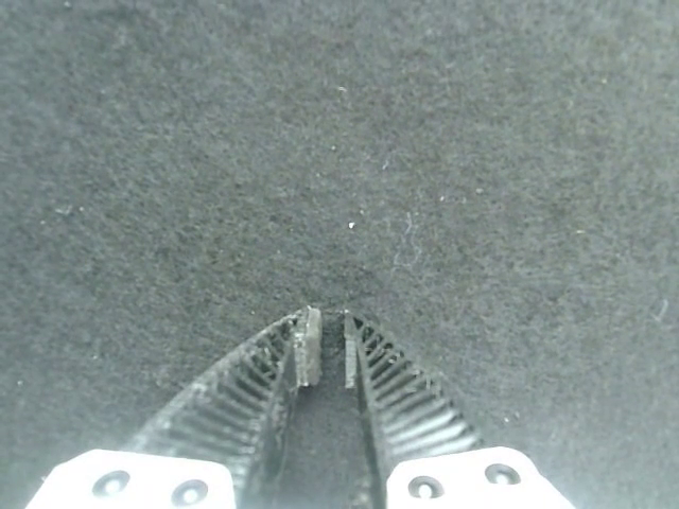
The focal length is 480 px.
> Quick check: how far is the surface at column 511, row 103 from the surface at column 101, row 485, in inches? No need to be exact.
5 in.
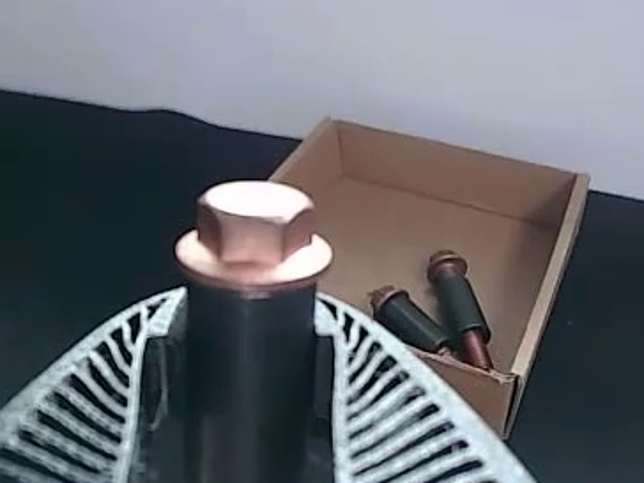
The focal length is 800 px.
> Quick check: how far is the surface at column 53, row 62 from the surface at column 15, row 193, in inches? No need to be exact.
5 in.
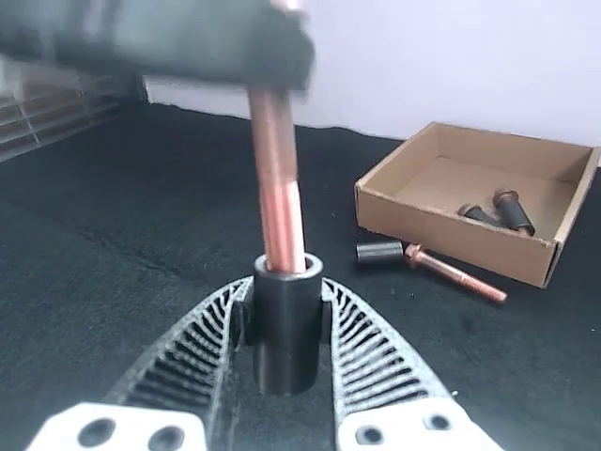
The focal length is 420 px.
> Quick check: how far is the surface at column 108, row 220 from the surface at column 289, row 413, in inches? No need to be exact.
11 in.
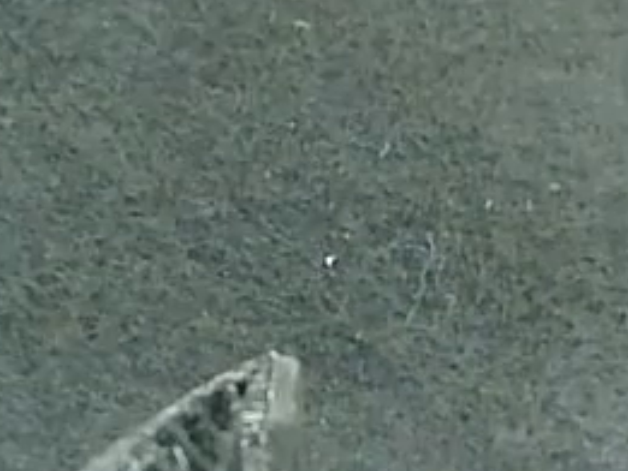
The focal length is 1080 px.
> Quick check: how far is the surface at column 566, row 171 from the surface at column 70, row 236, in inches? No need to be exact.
3 in.
